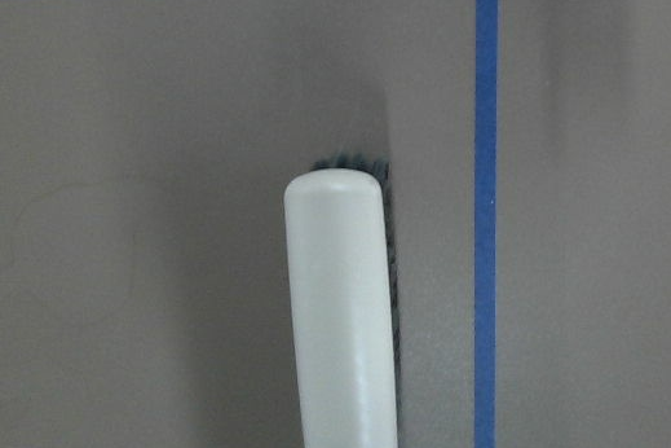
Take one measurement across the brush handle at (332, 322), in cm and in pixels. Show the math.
True span: about 3.8 cm
Edge pixels: (293, 325), (390, 319)
Span in pixels = sqrt((390 - 293)^2 + (325 - 319)^2) = 97 px
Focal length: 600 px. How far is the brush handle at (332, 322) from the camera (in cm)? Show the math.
Distance from the camera = focal length * true span / span in pixels = 600 * 3.8 / 97 = 23.5 cm
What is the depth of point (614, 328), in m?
0.283
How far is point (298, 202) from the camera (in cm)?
22.6
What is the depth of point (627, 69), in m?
0.269
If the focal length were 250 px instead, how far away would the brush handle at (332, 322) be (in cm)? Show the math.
Distance from the camera = focal length * true span / span in pixels = 250 * 3.8 / 97 = 9.8 cm
